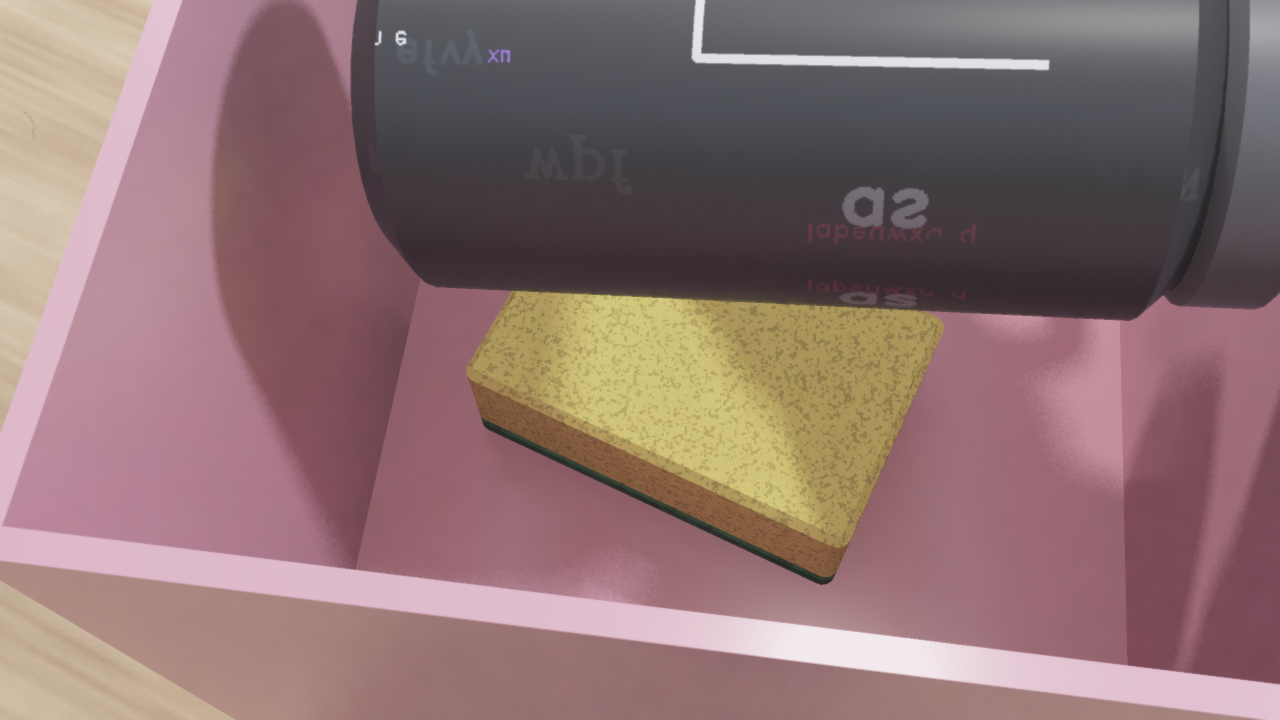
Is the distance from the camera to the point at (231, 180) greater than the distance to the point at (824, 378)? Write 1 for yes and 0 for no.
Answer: 0
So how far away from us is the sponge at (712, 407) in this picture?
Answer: 311 mm
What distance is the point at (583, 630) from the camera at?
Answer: 160 mm
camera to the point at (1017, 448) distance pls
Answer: 346 mm
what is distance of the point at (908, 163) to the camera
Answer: 181 mm
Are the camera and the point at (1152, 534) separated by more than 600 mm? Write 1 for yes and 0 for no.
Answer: 0
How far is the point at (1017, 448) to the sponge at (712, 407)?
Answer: 90 mm
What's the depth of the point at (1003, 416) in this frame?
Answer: 350 mm
